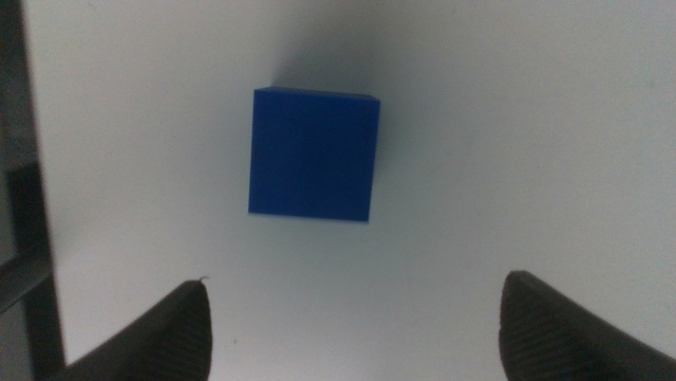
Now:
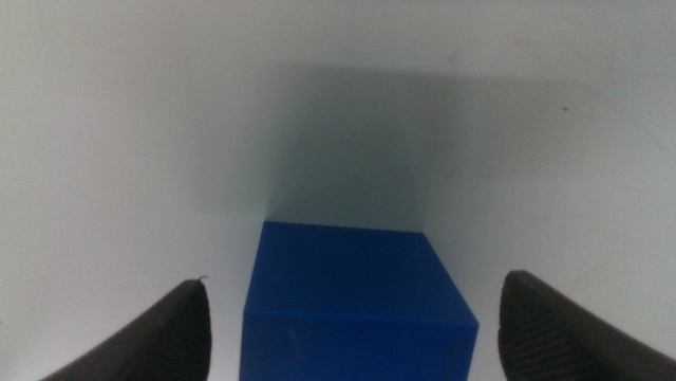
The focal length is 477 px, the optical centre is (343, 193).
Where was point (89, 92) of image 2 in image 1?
[160, 15]
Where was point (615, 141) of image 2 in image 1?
[515, 45]
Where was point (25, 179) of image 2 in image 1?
[118, 74]
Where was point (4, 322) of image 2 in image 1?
[98, 177]
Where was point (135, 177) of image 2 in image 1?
[188, 73]
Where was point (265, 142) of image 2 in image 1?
[272, 48]
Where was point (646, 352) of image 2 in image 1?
on the gripper
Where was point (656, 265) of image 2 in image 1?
[557, 140]
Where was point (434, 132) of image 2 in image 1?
[386, 40]
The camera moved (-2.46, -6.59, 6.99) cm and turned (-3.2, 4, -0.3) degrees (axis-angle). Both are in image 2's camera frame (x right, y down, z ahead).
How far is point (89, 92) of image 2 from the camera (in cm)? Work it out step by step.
Same point in image 1: (160, 15)
Lens distortion: small
Without the rotation = (160, 15) rotated by (3.2, -4, 0.3) degrees = (117, -23)
Parallax in y = -23 - 92 = -115 px
Pixels from centre = -23 - 193 = -216 px
Depth = (focal length × move down - pixels from centre × move ahead) / parallax = (477 × (-6.59) - (-216) × 6.99) / (-115) = (-3143.43 - (-1509.84)) / (-115) = -1633.59 / (-115) = 14.2 cm
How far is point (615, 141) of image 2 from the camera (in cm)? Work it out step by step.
Same point in image 1: (515, 45)
Lens distortion: small
Without the rotation = (515, 45) rotated by (3.2, -4, 0.3) degrees = (482, 20)
Parallax in x = 482 - 615 = -133 px
Pixels from centre = 482 - 343 = 139 px
Depth = (focal length × move right - pixels from centre × move ahead) / parallax = (477 × (-2.46) - 139 × 6.99) / (-133) = (-1173.42 - 971.61) / (-133) = -2145.03 / (-133) = 16.1 cm
